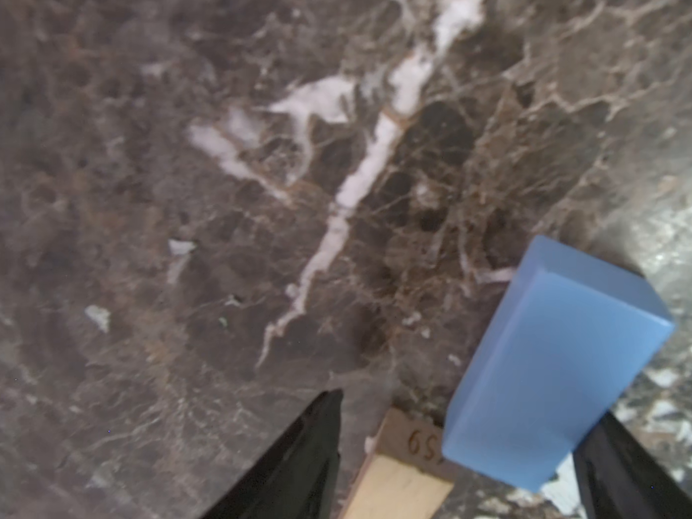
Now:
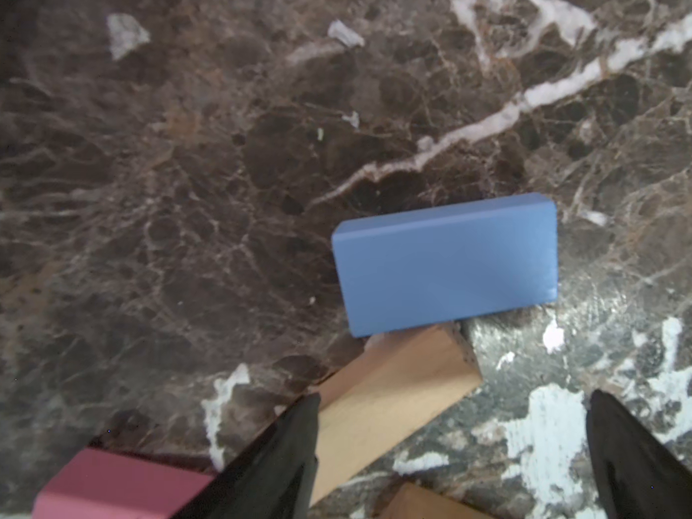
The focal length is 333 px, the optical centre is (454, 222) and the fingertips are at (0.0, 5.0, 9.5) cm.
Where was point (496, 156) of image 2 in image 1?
[355, 270]
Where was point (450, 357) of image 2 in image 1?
[407, 472]
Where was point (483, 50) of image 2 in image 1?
[274, 188]
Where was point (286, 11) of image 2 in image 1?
[143, 252]
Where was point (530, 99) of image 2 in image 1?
[345, 202]
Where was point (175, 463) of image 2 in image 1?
out of view
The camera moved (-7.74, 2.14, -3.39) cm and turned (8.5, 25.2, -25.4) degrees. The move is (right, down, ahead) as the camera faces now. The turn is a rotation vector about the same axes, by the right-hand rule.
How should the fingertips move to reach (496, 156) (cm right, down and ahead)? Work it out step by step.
Same point in image 1: (355, 270)
Lens distortion: small
Without the rotation = (355, 270) rotated by (-8.5, -25.2, 25.4) degrees = (126, 240)
Shift in x = 126 - 496 = -370 px
Pixels from centre = 126 - 454 = -328 px
Depth = (focal length * move right - pixels from centre * move ahead) / shift = (333 * (-7.74) - (-328) * (-3.39)) / (-370) = (-2577.42 - 1111.92) / (-370) = -3689.34 / (-370) = 10.0 cm
Right of the camera: about 1.3 cm
Down from the camera: about -1.8 cm
Offset = (right, down, depth) - fingertips = (1.3, -1.8, 10.0) - (0.0, 5.0, 9.5) = (1.3, -6.8, 0.5) cm
Would the fingertips close on that exact spot? no
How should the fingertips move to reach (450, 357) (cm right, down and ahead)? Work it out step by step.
Same point in image 1: (407, 472)
Lens distortion: small
Without the rotation = (407, 472) rotated by (-8.5, -25.2, 25.4) degrees = (34, 548)
Shift in x = 34 - 450 = -416 px
Pixels from centre = 34 - 454 = -420 px
Depth = (focal length * move right - pixels from centre * move ahead) / shift = (333 * (-7.74) - (-420) * (-3.39)) / (-416) = (-2577.42 - 1423.8) / (-416) = -4001.22 / (-416) = 9.6 cm
Right of the camera: about -0.1 cm
Down from the camera: about 3.7 cm
Offset = (right, down, depth) - fingertips = (-0.1, 3.7, 9.6) - (0.0, 5.0, 9.5) = (-0.1, -1.3, 0.1) cm
Would the fingertips close on that exact spot? maybe
